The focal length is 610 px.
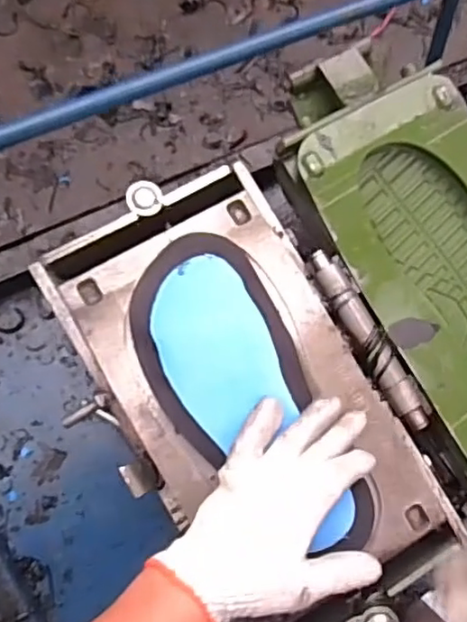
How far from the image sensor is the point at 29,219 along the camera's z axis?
0.792 metres

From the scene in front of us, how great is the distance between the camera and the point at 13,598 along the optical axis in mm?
573

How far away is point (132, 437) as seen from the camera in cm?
47.5

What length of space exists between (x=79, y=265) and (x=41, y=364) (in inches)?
6.63

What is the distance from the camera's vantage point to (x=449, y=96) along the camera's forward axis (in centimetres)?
52.6

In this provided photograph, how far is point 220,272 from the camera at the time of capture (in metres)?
0.484

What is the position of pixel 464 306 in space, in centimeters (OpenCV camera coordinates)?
(21.7, -0.2, 54.1)

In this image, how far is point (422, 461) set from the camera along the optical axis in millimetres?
481

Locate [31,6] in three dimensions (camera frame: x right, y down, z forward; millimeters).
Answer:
(-246, -382, 883)

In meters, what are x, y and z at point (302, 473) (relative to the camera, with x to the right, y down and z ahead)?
(0.052, 0.118, 0.424)

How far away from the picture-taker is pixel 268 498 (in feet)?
1.381

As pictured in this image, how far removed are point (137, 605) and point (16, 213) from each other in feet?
1.804

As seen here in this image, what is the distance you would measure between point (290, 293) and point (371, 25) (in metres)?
0.528

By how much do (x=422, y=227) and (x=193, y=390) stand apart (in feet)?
0.853

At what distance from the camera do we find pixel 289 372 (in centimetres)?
46.4

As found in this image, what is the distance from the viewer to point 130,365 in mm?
484
